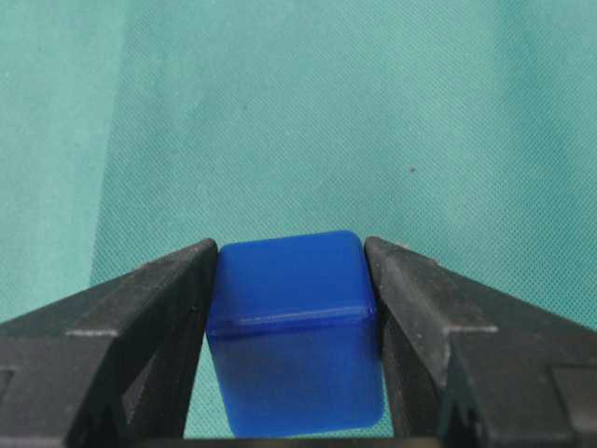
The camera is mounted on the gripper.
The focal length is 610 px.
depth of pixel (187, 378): 13 cm
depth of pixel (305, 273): 14 cm
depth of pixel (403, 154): 23 cm
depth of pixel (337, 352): 13 cm
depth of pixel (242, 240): 22 cm
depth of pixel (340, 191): 22 cm
